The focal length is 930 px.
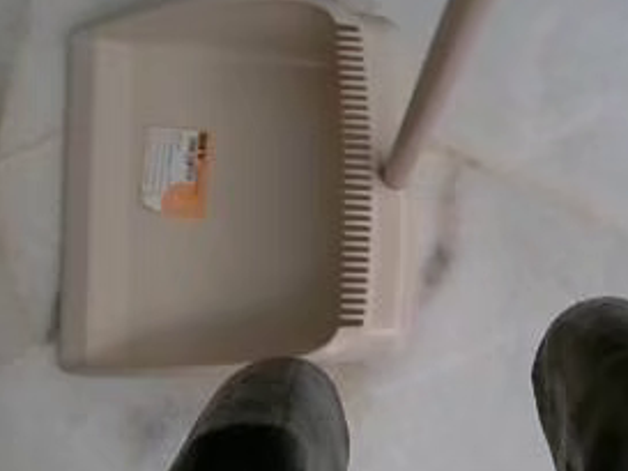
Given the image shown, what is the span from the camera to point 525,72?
2.374ft

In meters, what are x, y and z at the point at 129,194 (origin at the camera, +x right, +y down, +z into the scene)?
(-0.129, -0.028, 0.660)

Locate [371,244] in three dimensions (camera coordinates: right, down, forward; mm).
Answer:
(36, 6, 584)

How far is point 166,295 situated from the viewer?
2.123ft

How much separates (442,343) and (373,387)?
0.061 metres

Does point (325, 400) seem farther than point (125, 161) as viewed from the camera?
No

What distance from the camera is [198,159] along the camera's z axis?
0.667 m

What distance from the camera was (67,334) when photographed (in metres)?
0.639

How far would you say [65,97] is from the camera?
2.231 ft

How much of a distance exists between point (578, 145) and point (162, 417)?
37.3 centimetres

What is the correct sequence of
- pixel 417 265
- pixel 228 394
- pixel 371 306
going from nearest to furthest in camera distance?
pixel 228 394, pixel 371 306, pixel 417 265

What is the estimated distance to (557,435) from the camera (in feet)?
0.307

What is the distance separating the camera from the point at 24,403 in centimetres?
63.5

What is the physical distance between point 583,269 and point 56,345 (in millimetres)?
391

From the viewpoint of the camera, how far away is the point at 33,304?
2.131 feet

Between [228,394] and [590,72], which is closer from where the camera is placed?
[228,394]

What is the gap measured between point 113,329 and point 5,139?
160 mm

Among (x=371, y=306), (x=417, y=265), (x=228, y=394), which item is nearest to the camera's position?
(x=228, y=394)

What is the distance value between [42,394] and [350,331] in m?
0.227

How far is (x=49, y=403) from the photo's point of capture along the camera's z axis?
0.637 meters

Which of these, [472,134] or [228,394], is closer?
[228,394]

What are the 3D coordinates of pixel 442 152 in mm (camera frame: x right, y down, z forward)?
(97, -61, 702)

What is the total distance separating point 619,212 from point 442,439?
0.732ft
